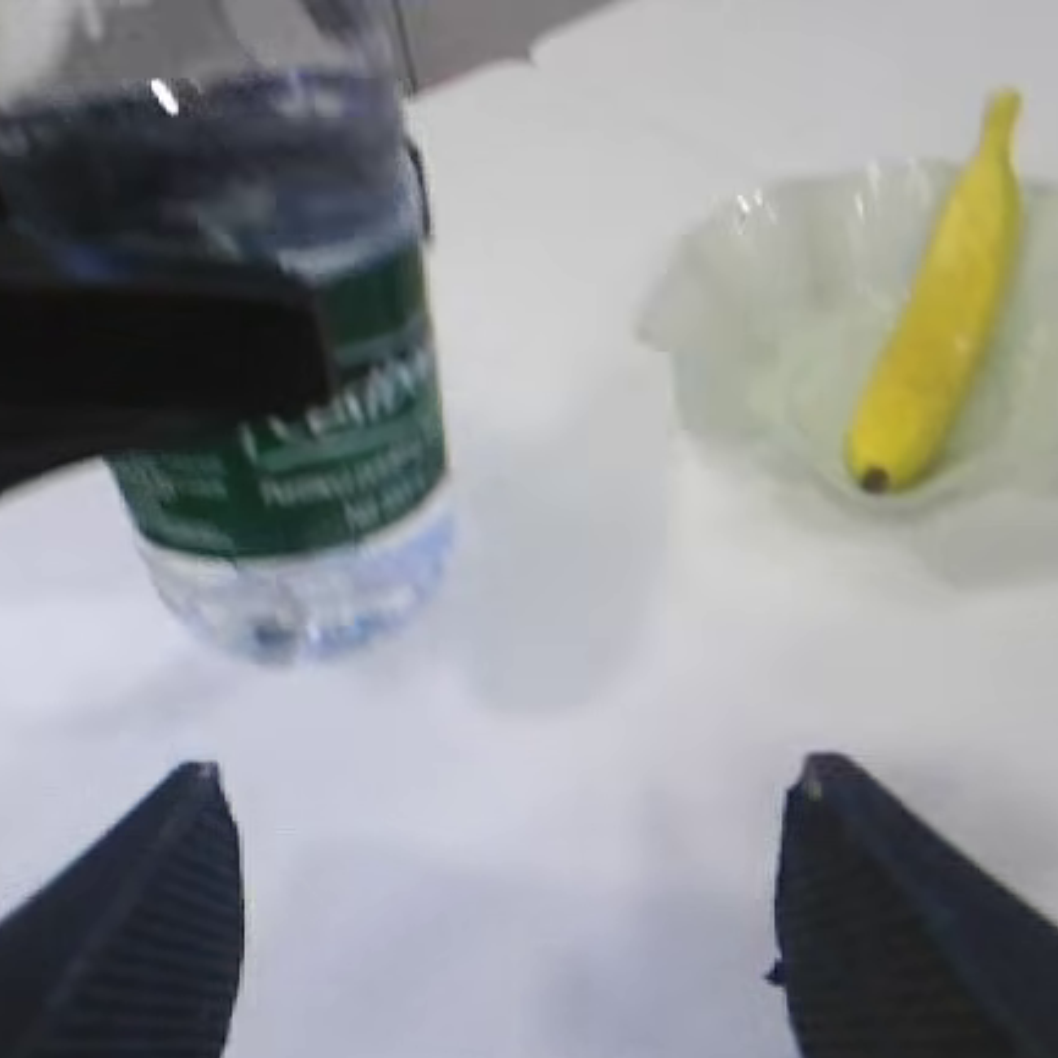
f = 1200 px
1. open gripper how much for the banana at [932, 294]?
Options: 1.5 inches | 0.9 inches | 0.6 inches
1.5 inches
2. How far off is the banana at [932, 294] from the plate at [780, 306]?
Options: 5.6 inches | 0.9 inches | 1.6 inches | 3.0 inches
3.0 inches
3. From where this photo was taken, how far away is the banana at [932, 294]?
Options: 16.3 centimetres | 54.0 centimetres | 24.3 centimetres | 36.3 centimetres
54.0 centimetres
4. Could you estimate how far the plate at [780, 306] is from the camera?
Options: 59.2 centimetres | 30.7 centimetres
59.2 centimetres
